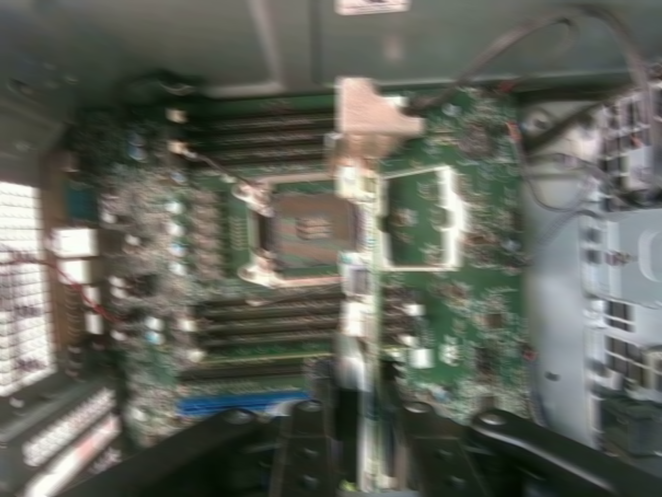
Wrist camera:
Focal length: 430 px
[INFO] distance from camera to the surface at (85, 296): 26.0cm
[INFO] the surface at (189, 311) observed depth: 27.8cm
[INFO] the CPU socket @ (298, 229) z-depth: 29.3cm
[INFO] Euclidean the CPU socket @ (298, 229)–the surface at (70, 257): 14.4cm
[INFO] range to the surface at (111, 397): 28.4cm
